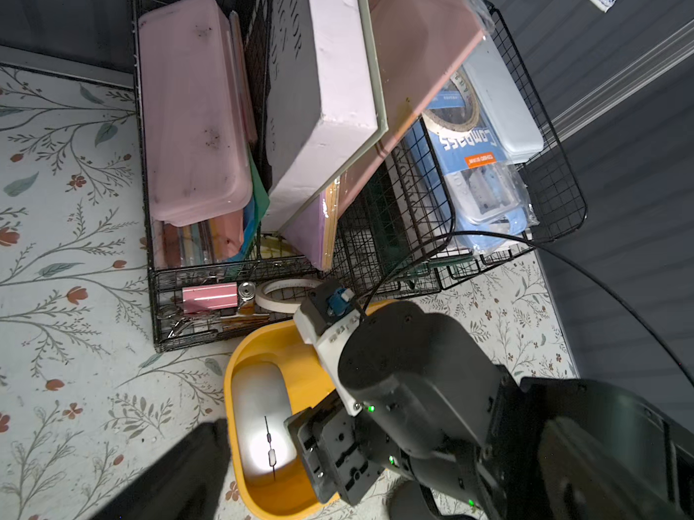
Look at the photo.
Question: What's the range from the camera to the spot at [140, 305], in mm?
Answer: roughly 362 millimetres

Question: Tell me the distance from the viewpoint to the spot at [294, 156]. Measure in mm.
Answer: roughly 235 millimetres

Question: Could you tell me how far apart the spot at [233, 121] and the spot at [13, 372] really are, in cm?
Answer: roughly 26.8 centimetres

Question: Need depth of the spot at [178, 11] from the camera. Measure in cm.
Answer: roughly 32.7 centimetres

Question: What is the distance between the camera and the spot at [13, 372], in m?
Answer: roughly 0.311 metres

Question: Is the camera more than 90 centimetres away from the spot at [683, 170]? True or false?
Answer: false

